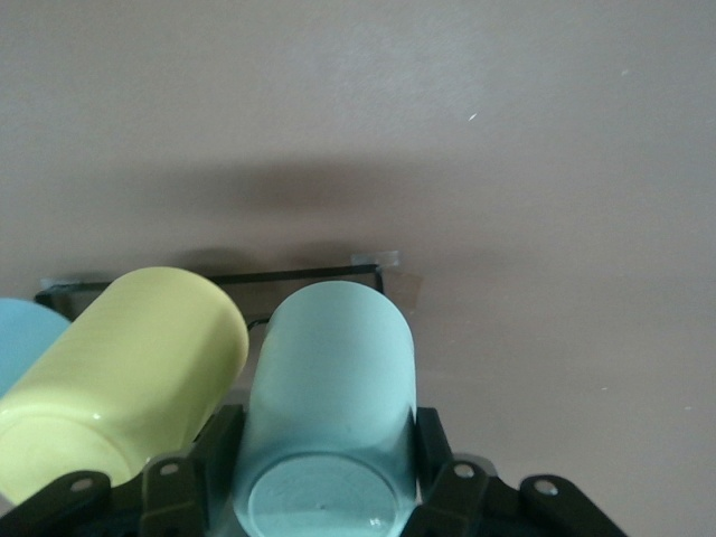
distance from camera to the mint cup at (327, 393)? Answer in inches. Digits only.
5.1

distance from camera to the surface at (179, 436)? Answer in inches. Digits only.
5.9

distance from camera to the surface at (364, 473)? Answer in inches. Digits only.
4.6

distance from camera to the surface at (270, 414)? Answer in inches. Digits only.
5.0

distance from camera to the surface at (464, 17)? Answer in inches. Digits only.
9.3

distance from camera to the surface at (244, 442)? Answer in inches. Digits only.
5.1

